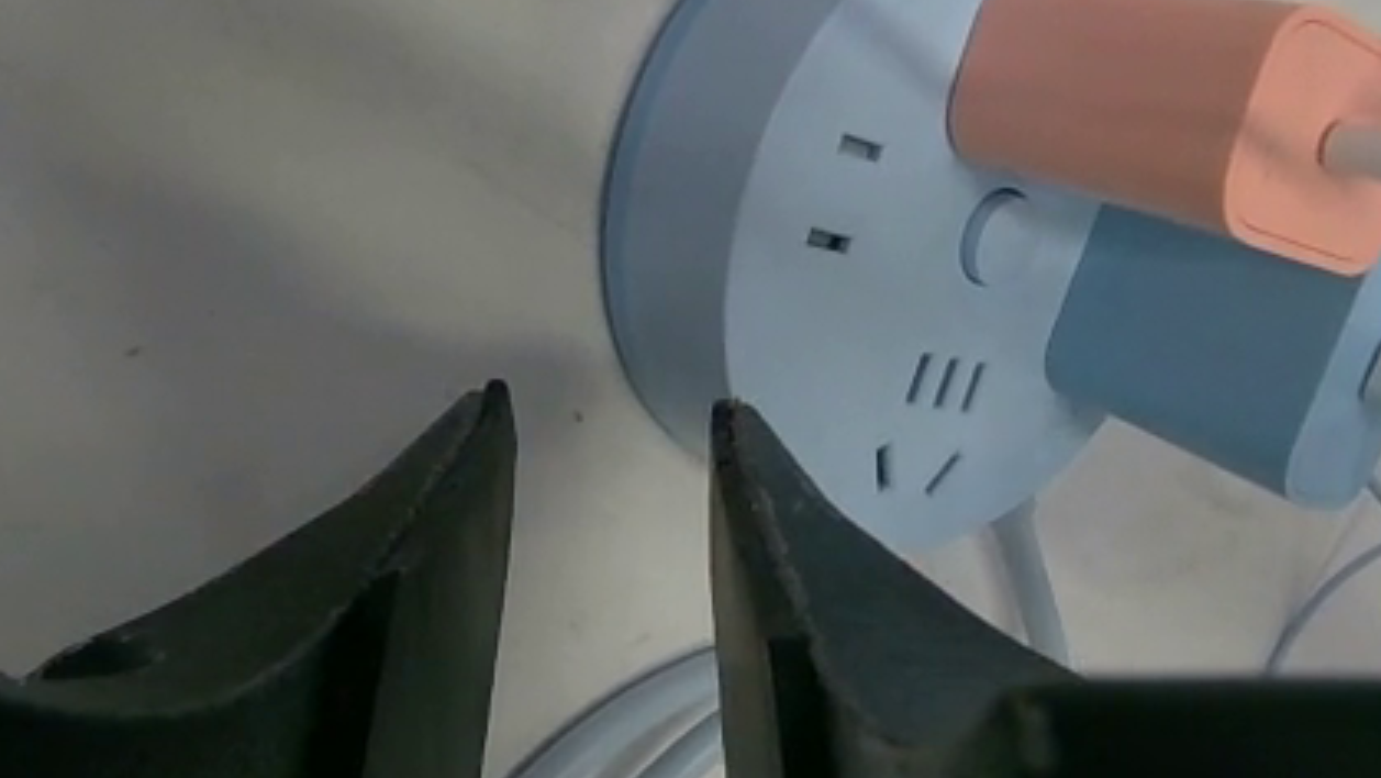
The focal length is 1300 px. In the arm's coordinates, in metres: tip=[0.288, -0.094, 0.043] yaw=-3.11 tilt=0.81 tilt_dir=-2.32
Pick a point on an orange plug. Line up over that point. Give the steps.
Orange plug: pixel (1184, 117)
Where the gripper would land: (471, 336)
Offset right in the image ≈ 0.055 m
Offset up in the image ≈ 0.035 m
Image right, in the arm's axes = (cos(yaw), sin(yaw)) = (cos(-3.11), sin(-3.11)) = (-1.000, -0.032)
Image up, in the arm's axes = (-sin(yaw), cos(yaw)) = (0.032, -1.000)
Move = offset right × image right + offset up × image up = 0.055 × (-1.000, -0.032) + 0.035 × (0.032, -1.000) = (-0.054, -0.037) m
New position = tip + move = (0.288, -0.094) + (-0.054, -0.037) = (0.234, -0.131) m
Distance to move = √((-0.054)² + (-0.037)²) = 0.065 m
Lined up to begin with (within 0.02 m)? 0.065 ≥ 0.02, so no
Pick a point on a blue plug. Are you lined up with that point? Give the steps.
Blue plug: pixel (1254, 354)
Where the gripper would land: (471, 336)
Offset right in the image ≈ 0.086 m
Offset up in the image ≈ -0.002 m
Image right, in the arm's axes = (cos(yaw), sin(yaw)) = (cos(-3.11), sin(-3.11)) = (-1.000, -0.032)
Image up, in the arm's axes = (-sin(yaw), cos(yaw)) = (0.032, -1.000)
Move = offset right × image right + offset up × image up = 0.086 × (-1.000, -0.032) + (-0.002) × (0.032, -1.000) = (-0.086, -0.001) m
New position = tip + move = (0.288, -0.094) + (-0.086, -0.001) = (0.202, -0.095) m
Distance to move = √((-0.086)² + (-0.001)²) = 0.086 m
Lined up (within 0.02 m)? 0.086 ≥ 0.02, so no
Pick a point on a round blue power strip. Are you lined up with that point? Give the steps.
Round blue power strip: pixel (884, 281)
Where the gripper would land: (471, 336)
Offset right in the image ≈ 0.047 m
Offset up in the image ≈ 0.007 m
Image right, in the arm's axes = (cos(yaw), sin(yaw)) = (cos(-3.11), sin(-3.11)) = (-1.000, -0.032)
Image up, in the arm's axes = (-sin(yaw), cos(yaw)) = (0.032, -1.000)
Move = offset right × image right + offset up × image up = 0.047 × (-1.000, -0.032) + 0.007 × (0.032, -1.000) = (-0.047, -0.009) m
New position = tip + move = (0.288, -0.094) + (-0.047, -0.009) = (0.241, -0.103) m
Distance to move = √((-0.047)² + (-0.009)²) = 0.048 m
Lined up (within 0.02 m)? 0.048 ≥ 0.02, so no
